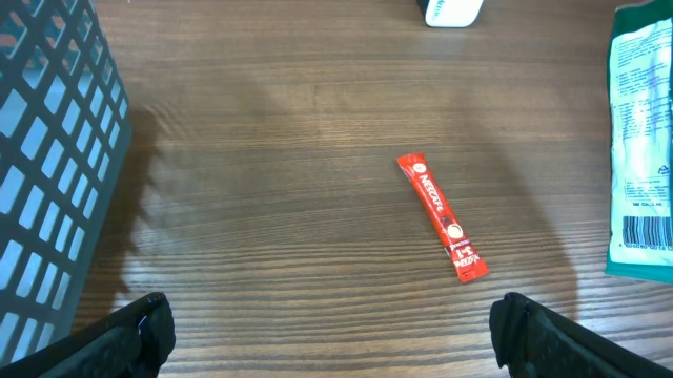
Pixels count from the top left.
Within the frame, could more equal-width items be lined up side by side to the left of the package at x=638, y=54 than to its right? -> Yes
Which way should the gripper drift, right or left, to bump into the package? -> Right
